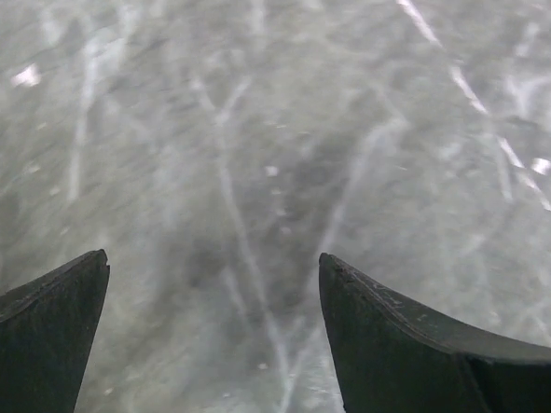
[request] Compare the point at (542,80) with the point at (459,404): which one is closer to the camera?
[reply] The point at (459,404).
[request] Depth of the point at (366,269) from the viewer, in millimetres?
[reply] Approximately 200 millimetres.
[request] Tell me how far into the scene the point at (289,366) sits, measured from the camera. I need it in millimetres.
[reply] Approximately 195 millimetres.
